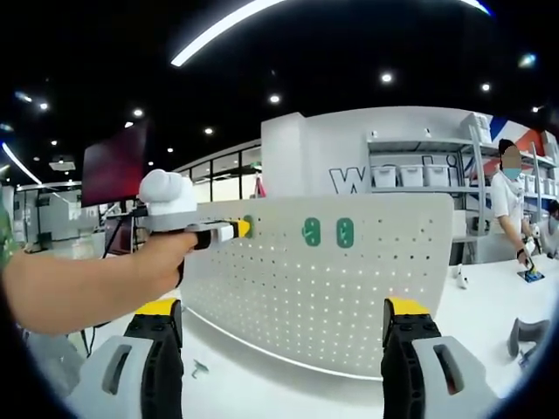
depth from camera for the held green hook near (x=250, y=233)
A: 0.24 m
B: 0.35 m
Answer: B
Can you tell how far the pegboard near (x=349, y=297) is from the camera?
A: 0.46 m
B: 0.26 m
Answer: B
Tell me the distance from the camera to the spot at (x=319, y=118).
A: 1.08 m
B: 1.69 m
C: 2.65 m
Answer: C
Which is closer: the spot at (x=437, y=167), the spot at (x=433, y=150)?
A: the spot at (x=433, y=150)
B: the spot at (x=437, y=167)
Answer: B
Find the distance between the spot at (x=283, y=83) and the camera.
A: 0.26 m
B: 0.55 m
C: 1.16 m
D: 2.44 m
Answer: D
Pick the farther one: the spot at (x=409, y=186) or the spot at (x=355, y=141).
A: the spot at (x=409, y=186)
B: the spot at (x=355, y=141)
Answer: B
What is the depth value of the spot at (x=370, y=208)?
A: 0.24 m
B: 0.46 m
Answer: A
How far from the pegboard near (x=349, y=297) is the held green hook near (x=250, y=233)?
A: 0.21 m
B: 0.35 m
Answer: A
